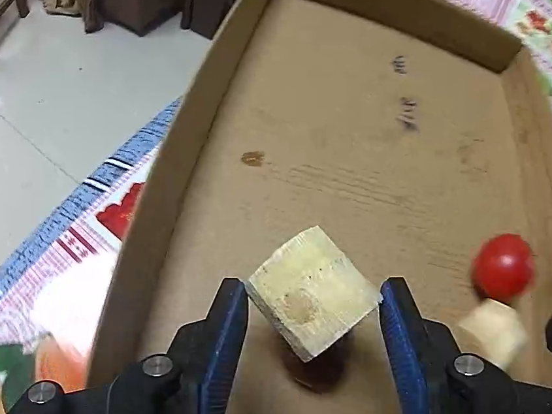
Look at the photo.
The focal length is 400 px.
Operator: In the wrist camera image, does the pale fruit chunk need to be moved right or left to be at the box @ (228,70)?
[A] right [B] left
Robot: [B] left
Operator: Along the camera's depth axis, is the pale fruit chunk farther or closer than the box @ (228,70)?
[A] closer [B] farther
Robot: [A] closer
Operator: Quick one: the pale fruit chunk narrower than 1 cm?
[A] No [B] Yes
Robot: [A] No
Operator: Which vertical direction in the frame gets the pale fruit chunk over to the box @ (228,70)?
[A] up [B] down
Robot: [A] up
